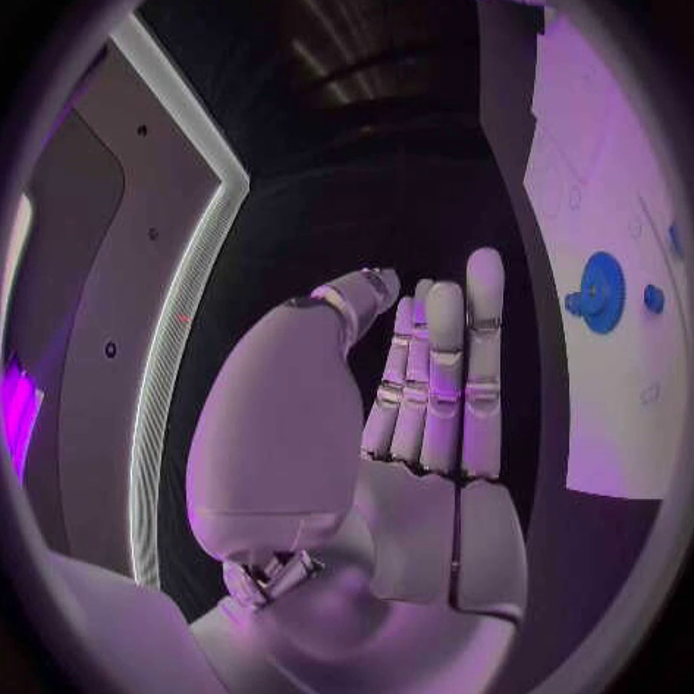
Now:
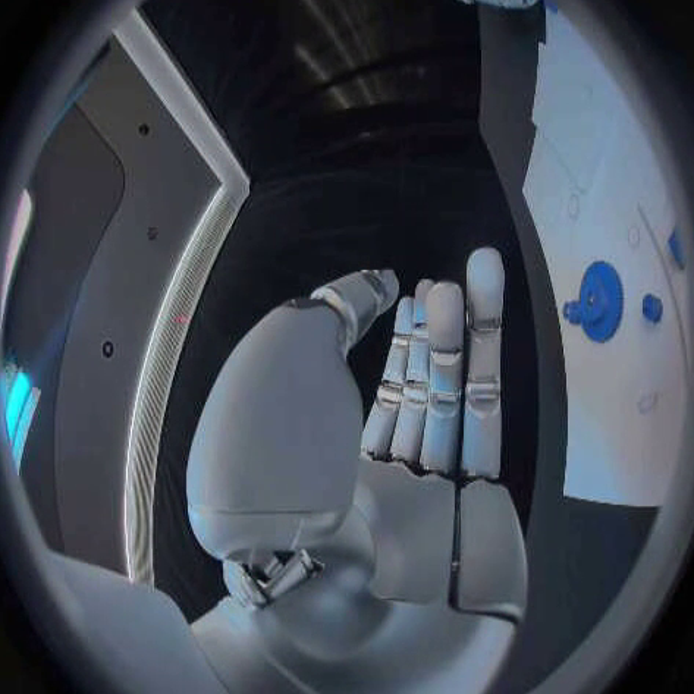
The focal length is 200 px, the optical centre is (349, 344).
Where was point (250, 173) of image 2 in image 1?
[250, 171]
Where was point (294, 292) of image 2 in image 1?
[294, 291]
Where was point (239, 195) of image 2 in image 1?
[239, 194]
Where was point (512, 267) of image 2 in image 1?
[512, 266]
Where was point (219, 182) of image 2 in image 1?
[219, 181]
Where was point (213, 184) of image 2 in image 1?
[213, 182]
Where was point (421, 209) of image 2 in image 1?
[422, 203]
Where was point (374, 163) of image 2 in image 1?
[374, 158]
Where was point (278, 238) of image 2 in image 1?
[278, 236]
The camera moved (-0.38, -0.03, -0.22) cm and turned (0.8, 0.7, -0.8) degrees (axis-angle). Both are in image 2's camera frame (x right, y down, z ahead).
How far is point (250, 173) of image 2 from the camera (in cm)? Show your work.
Match in image 1: (250, 171)
Lens distortion: too large to triangulate
Estimated depth ≈ 145.4 cm
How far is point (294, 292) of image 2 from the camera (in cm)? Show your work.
Match in image 1: (294, 291)
Lens distortion: too large to triangulate
Estimated depth ≈ 87.5 cm
